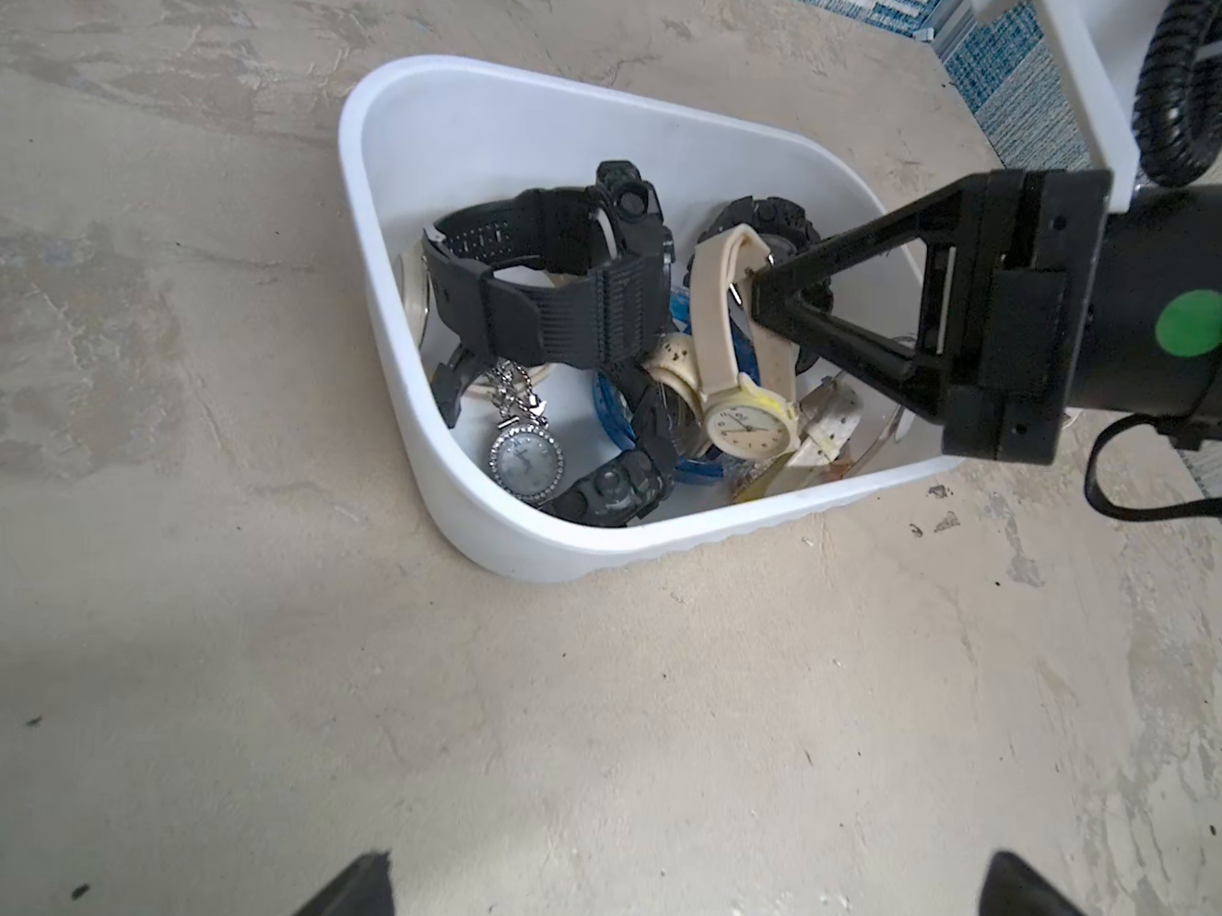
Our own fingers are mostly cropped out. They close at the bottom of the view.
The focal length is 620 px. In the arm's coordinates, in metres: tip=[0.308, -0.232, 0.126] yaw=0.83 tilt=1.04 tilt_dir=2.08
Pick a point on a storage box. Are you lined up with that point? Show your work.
Storage box: at (356, 182)
Spot straight below the gripper: (515, 881)
Gap right in the picture ~ -0.080 m
Gap up in the picture ~ 0.152 m
Picture right, in the arm's axes = (cos(yaw), sin(yaw)) = (cos(0.83), sin(0.83)) = (0.675, 0.738)
Picture up, in the arm's axes = (-sin(yaw), cos(yaw)) = (-0.738, 0.675)
Move = gap right * picture right + gap up * picture up = -0.080 * (0.675, 0.738) + 0.152 * (-0.738, 0.675) = (-0.166, 0.044) m
Goal = tip + move = (0.308, -0.232) + (-0.166, 0.044) = (0.142, -0.188) m
Distance to move = sqrt((-0.166)**2 + 0.044**2) = 0.172 m
Lined up (within 0.02 m)? 0.172 >= 0.02, so no
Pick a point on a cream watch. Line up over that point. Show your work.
Cream watch: at (747, 429)
Spot straight below the gripper: (515, 881)
Gap right in the picture ~ 0.051 m
Gap up in the picture ~ 0.132 m
Picture right, in the arm's axes = (cos(yaw), sin(yaw)) = (cos(0.83), sin(0.83)) = (0.675, 0.738)
Picture up, in the arm's axes = (-sin(yaw), cos(yaw)) = (-0.738, 0.675)
Move = gap right * picture right + gap up * picture up = 0.051 * (0.675, 0.738) + 0.132 * (-0.738, 0.675) = (-0.063, 0.127) m
Goal = tip + move = (0.308, -0.232) + (-0.063, 0.127) = (0.245, -0.105) m
Distance to move = sqrt((-0.063)**2 + 0.127**2) = 0.142 m
Lined up to begin with (within 0.02 m)? 0.142 >= 0.02, so no
